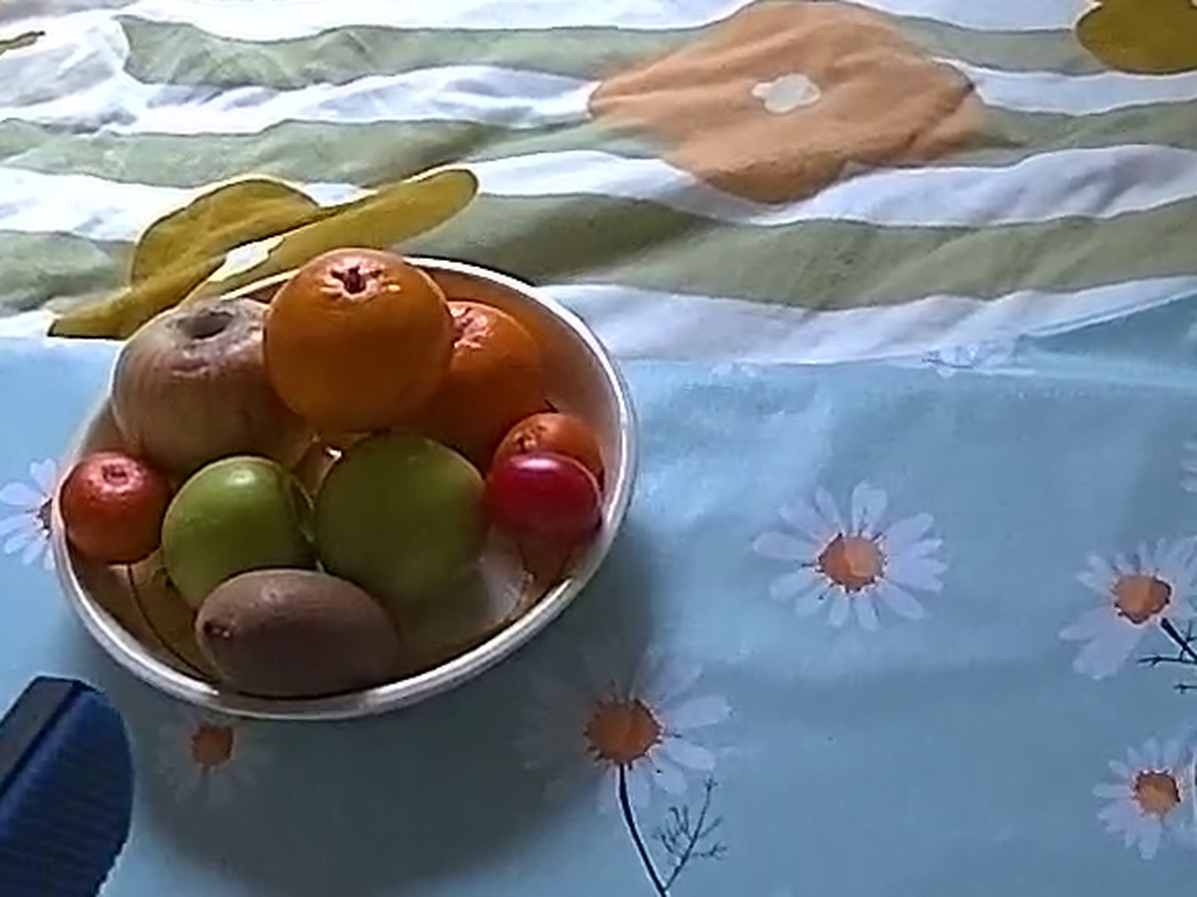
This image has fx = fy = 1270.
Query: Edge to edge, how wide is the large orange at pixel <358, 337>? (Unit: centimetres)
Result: 5.8
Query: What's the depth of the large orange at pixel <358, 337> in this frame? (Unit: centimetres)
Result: 37.2
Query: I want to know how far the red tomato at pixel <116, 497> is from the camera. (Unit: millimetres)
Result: 378
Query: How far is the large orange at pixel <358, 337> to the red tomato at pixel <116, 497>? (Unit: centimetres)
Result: 9.8
